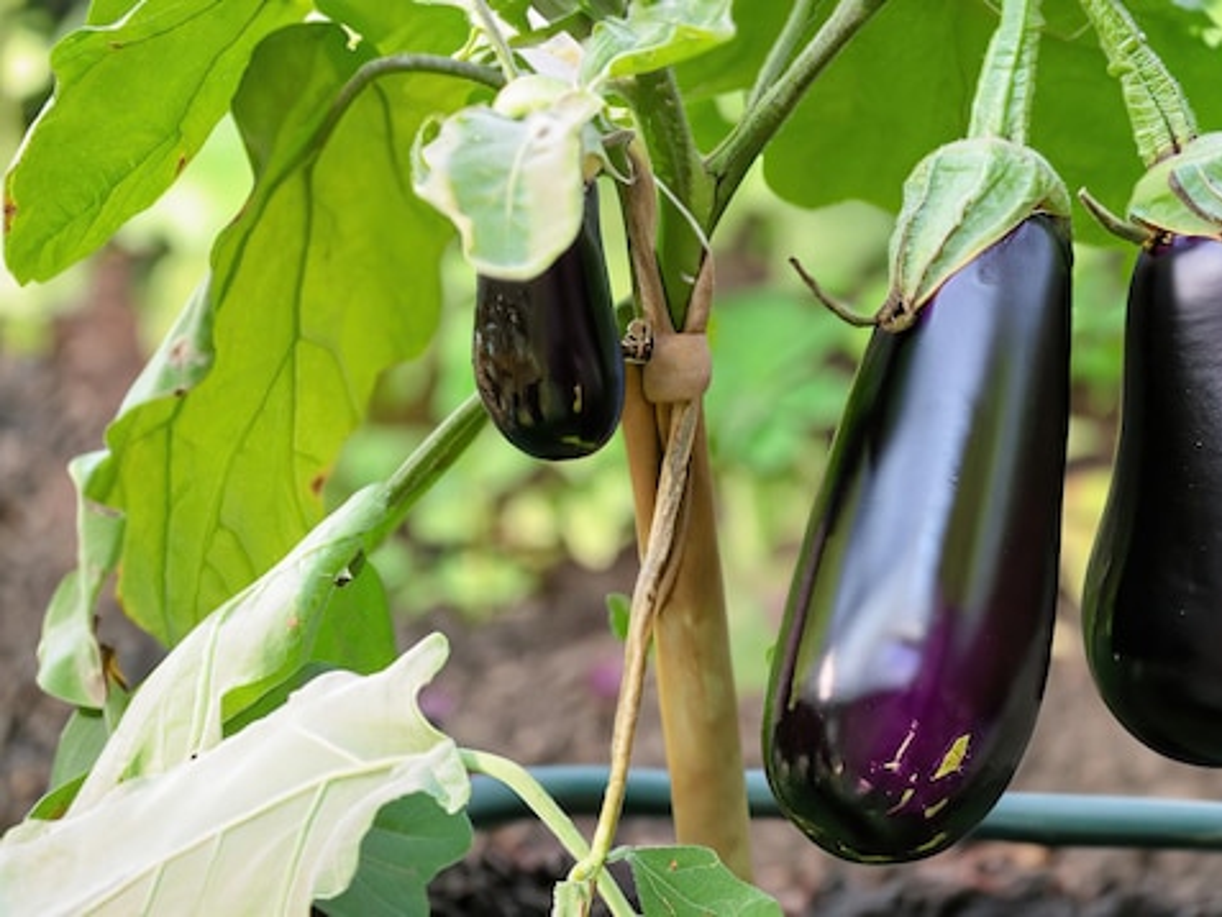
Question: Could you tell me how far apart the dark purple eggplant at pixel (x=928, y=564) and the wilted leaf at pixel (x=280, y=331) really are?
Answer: 35.7 cm

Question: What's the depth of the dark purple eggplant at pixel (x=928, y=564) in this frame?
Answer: 71.5 cm

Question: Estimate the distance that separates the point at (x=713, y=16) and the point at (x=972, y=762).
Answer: 19.3 cm

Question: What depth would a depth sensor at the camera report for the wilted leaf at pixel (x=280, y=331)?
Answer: 99.9 cm

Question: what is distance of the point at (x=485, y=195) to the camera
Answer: 66.9 cm

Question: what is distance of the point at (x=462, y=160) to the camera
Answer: 67.5 cm

